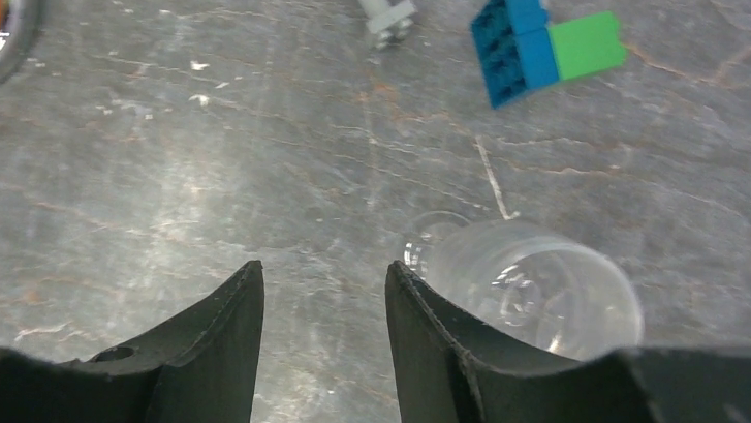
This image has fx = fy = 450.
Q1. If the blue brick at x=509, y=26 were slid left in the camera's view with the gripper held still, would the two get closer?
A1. Yes.

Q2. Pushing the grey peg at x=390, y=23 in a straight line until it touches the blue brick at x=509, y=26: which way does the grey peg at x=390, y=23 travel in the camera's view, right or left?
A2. Right.

